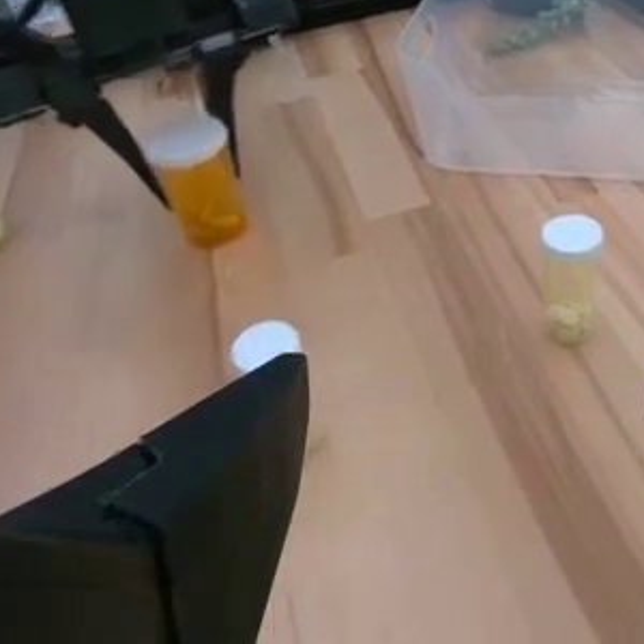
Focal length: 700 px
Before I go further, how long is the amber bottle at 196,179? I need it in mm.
I make the amber bottle at 196,179 about 74 millimetres.
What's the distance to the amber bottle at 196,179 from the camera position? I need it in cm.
Looks like 39.0 centimetres.
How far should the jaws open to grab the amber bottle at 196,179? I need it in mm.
I'd estimate 39 millimetres.
